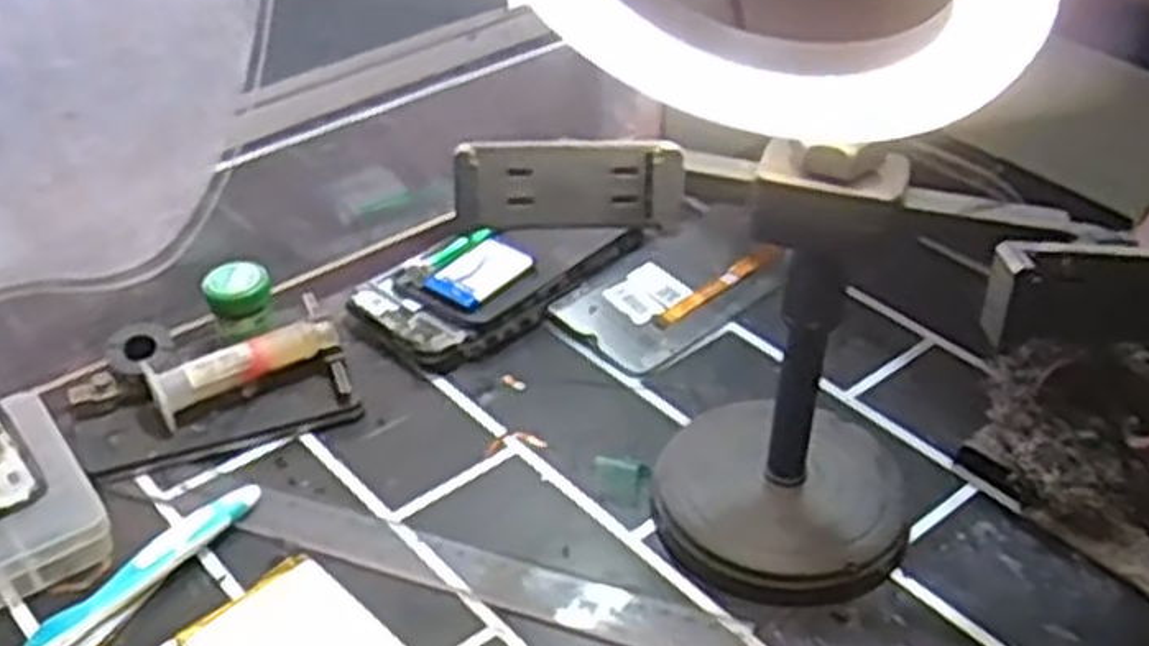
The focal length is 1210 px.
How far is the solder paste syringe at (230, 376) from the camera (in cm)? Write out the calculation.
Edges: (153, 405), (330, 322)
Physical size ≈ 9.2 cm
Size in the image = √((330 − 153)² + (405 − 322)²) = 195 px
Depth = focal length × physical size ÷ size in the image = 1210 × 9.2 ÷ 195 = 57.1 cm
